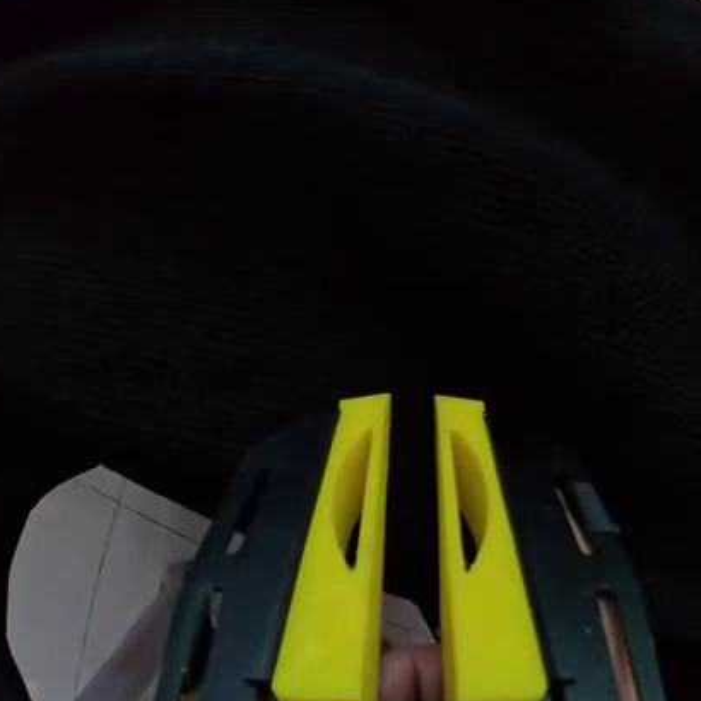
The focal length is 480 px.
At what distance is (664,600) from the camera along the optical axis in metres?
0.245

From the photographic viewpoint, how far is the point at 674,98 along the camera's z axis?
281 millimetres

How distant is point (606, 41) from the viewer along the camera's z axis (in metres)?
0.283

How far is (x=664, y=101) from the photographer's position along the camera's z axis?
283 mm

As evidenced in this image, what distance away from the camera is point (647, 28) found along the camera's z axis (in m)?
0.273

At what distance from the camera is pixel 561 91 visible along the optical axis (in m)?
0.295
